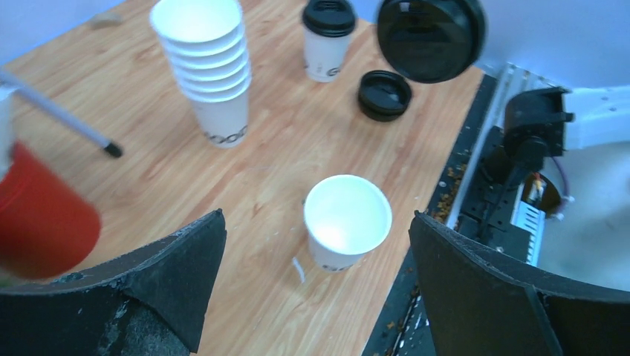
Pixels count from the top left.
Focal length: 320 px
Would the white paper cup located at column 346, row 204 remain out ahead of the end effector after it moves 20 centimetres forward? Return a boolean.
false
Left or right of the claw is the white paper cup located at column 346, row 204?
Right for the white paper cup located at column 346, row 204.
How big is the gap between the gripper tips and the black lid located at column 329, row 18? A rough figure will do.
Roughly 43 centimetres.
